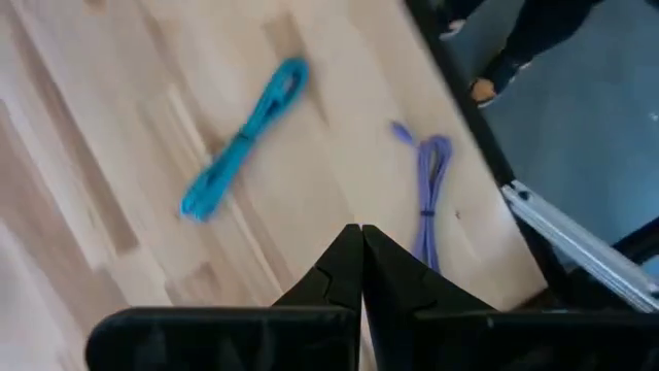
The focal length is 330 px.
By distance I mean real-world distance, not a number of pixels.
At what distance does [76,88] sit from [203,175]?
0.442ft

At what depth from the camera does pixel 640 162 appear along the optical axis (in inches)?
47.57

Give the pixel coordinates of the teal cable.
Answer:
(242, 139)

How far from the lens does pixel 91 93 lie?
0.288 meters

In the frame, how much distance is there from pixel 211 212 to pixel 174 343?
274 mm

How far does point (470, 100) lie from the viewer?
0.332 metres

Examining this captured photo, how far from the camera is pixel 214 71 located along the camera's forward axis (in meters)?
0.302

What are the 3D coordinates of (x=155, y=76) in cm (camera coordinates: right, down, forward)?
(-15.7, -10.0, 29.6)

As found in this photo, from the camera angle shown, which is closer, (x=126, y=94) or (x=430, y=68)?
(x=126, y=94)

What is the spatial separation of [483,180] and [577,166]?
3.654 feet

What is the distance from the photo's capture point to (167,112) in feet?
0.969

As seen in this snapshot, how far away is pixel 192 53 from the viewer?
301 millimetres

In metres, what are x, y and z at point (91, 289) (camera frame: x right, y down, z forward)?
(-0.204, 0.085, 0.280)

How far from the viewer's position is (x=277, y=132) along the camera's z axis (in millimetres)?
307

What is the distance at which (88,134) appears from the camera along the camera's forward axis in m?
0.286

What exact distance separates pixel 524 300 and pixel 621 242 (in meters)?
0.122

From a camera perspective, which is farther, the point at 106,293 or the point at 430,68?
the point at 430,68
